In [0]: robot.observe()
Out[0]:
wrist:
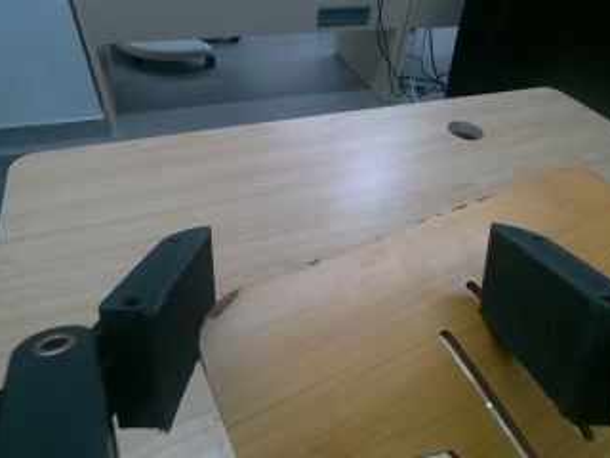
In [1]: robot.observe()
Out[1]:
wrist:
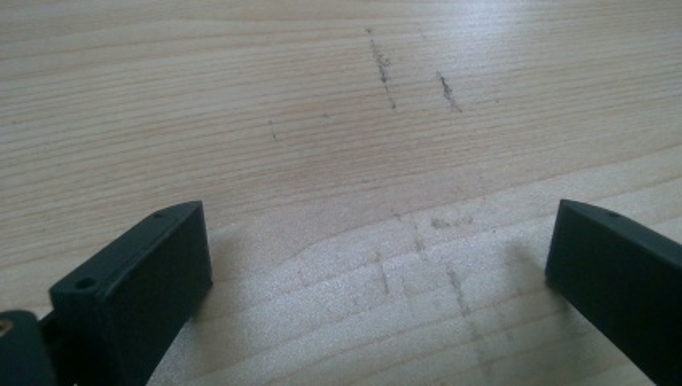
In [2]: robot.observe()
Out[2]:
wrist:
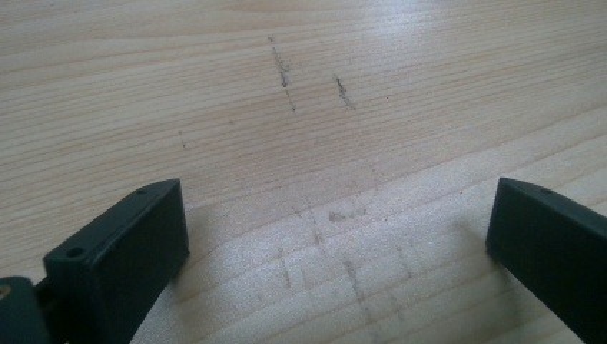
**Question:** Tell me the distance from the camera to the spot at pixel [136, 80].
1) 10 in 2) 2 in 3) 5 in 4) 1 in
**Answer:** 3)

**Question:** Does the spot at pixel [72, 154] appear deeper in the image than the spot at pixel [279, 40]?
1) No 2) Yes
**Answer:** 1)

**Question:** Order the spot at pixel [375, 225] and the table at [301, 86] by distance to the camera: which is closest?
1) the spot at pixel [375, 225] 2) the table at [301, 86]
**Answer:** 1)

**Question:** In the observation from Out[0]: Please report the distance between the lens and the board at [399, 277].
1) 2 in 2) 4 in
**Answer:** 2)

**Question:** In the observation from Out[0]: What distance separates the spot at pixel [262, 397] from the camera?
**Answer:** 3 in

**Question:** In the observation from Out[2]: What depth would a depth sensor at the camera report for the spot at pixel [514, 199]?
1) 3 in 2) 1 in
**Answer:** 1)

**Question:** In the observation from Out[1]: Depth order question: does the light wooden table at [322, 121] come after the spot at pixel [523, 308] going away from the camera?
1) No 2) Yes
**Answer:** 2)

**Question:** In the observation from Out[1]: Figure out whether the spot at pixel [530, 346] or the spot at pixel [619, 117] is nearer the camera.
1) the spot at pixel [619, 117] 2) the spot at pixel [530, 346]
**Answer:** 2)

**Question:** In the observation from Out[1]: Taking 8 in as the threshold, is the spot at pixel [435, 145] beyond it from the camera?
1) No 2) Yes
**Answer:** 1)

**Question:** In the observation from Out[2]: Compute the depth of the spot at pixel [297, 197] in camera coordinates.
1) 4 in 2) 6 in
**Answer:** 1)

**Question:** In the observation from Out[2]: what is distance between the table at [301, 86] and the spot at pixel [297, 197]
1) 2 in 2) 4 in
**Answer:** 1)

